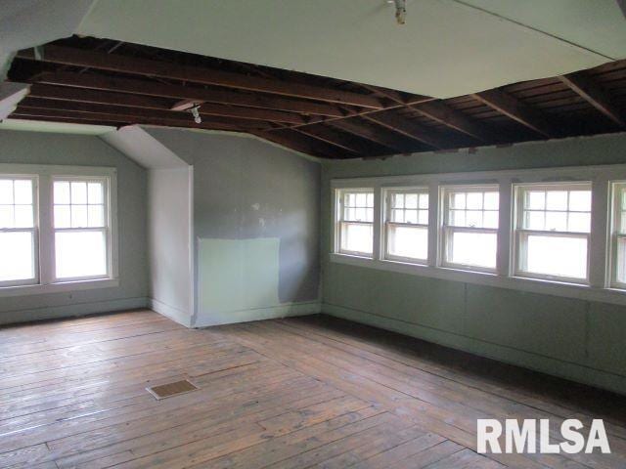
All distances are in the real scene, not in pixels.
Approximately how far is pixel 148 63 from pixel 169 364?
310 cm

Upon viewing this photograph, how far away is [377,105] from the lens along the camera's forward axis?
4707mm

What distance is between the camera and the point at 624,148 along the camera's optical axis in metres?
4.50

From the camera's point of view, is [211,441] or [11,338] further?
[11,338]

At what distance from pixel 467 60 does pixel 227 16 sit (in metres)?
1.46

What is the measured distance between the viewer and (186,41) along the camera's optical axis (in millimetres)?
2617

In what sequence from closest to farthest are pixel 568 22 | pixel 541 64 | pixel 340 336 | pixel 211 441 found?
1. pixel 568 22
2. pixel 541 64
3. pixel 211 441
4. pixel 340 336

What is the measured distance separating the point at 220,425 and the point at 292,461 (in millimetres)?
783

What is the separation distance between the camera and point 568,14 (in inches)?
86.0

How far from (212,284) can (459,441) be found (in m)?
4.05

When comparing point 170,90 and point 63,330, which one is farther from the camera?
point 63,330

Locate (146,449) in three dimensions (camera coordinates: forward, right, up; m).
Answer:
(3.52, -1.16, -1.51)

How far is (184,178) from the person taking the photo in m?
6.76

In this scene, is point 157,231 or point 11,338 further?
point 157,231

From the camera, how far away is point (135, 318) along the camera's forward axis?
7230 mm

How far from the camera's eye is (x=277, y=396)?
177 inches

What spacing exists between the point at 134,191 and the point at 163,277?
1.42 m

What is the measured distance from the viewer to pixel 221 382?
4812mm

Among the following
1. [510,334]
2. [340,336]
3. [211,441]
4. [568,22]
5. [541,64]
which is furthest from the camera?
[340,336]

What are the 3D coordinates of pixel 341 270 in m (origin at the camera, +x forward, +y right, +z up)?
(7.56, 0.43, -0.54)

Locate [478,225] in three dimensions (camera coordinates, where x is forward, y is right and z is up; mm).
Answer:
(5777, 1899, 106)

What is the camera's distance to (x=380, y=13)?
2.25 m

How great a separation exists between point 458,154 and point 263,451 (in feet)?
13.0
